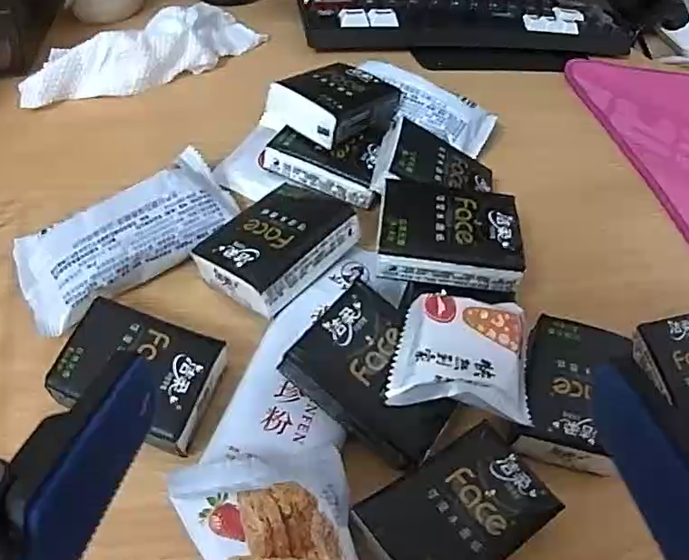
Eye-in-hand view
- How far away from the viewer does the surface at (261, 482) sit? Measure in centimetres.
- 17.4 centimetres, roughly.
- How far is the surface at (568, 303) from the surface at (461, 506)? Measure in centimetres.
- My estimate is 13.1 centimetres.
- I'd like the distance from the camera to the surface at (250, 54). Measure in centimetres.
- Close to 39.4 centimetres.
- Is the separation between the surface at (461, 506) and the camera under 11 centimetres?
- no
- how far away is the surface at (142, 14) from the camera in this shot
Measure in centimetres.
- Roughly 42.8 centimetres.
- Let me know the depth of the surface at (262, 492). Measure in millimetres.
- The depth is 171 millimetres.
